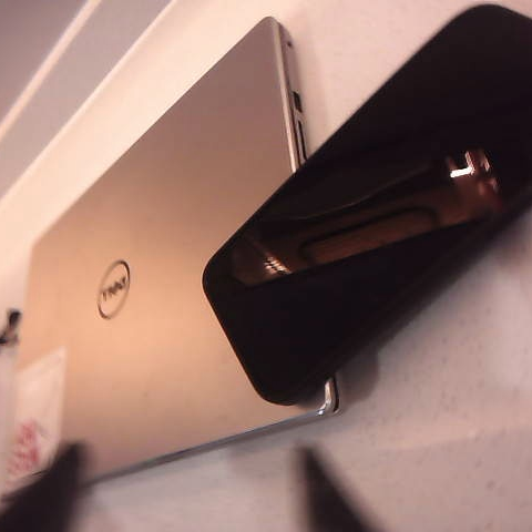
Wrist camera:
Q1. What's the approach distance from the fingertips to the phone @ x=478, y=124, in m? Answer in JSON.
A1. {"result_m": 0.120}

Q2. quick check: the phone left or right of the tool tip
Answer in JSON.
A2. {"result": "right"}

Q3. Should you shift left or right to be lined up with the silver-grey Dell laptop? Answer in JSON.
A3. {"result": "left"}

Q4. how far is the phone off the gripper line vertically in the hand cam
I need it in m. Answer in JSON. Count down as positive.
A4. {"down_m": -0.030}

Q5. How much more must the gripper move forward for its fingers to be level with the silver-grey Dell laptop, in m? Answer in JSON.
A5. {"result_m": 0.132}

